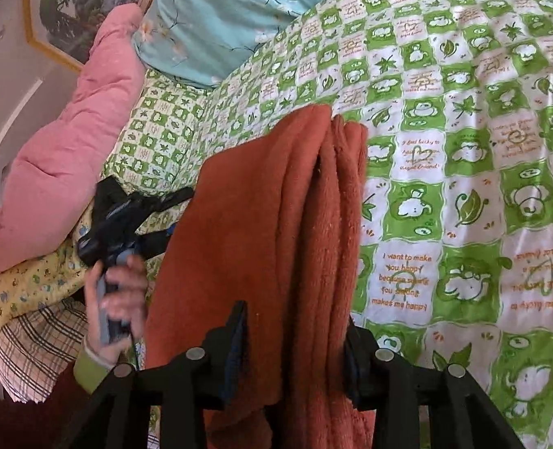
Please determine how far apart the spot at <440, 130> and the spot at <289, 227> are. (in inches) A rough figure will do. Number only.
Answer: 6
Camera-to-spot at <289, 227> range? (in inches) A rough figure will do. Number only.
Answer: 4
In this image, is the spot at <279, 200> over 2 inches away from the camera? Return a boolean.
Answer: true
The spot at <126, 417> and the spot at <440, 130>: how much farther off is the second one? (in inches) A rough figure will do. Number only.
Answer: 4
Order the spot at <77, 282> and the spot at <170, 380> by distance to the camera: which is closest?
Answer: spot at <170, 380>
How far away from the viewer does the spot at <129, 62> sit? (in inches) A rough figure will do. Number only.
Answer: 20
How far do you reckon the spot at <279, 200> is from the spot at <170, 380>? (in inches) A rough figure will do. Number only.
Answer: 3
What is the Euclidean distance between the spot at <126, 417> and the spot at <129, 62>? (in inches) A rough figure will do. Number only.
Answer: 32
